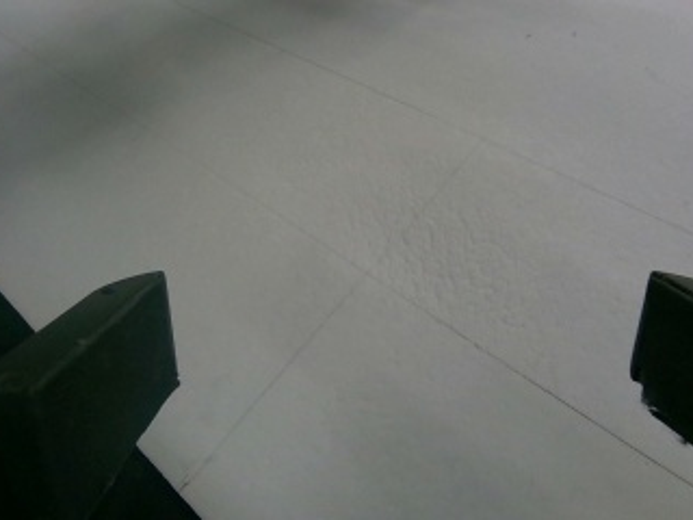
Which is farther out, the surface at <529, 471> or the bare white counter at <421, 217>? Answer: bare white counter at <421, 217>
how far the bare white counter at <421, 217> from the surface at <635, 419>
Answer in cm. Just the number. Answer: 11.4
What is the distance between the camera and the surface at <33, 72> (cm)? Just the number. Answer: 31.5
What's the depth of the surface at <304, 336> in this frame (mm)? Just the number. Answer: 195
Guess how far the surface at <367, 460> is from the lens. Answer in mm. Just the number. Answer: 168
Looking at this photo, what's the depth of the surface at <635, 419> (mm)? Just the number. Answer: 161
